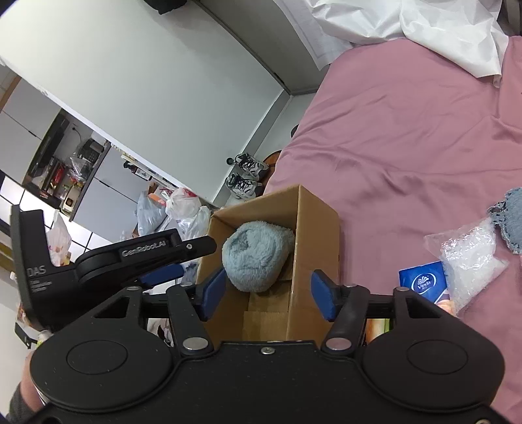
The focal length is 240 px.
Is the blue tissue pack lost if only the left half of the frame is kept? -> yes
To nest the blue tissue pack onto the plush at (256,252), which horizontal direction must the blue tissue pack move as the camera sees it: left or right? -> left
Is it true that the blue tissue pack is closer to the camera than the plush? -> yes
